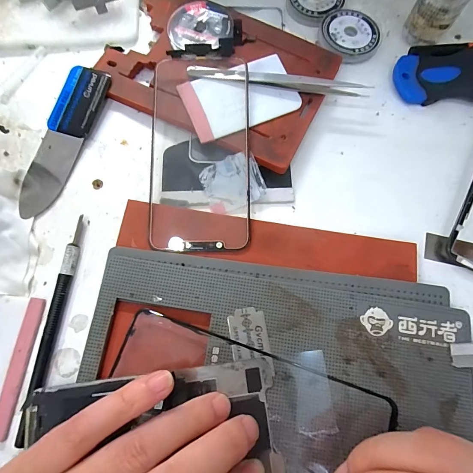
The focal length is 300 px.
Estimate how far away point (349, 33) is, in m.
0.237
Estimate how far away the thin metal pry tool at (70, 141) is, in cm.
21.9
